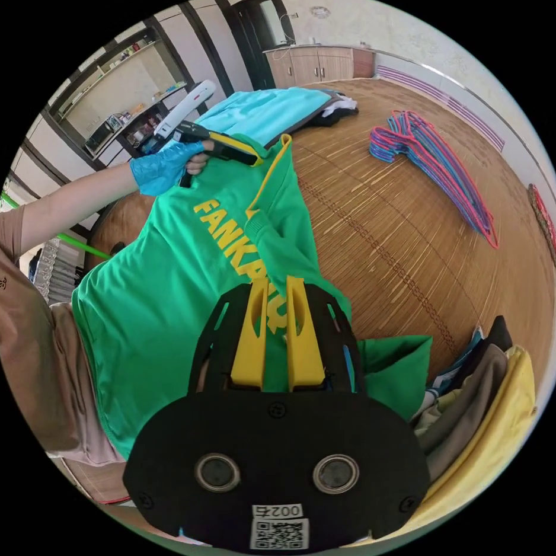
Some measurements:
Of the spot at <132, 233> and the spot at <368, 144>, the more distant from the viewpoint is the spot at <132, 233>.
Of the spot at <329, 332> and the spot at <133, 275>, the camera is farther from the spot at <133, 275>.
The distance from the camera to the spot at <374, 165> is 30.0 centimeters.
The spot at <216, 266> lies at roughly 27.8 centimeters from the camera.
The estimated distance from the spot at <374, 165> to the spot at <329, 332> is 42.3 centimeters.
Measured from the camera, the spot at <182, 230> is 30.9 centimeters away.
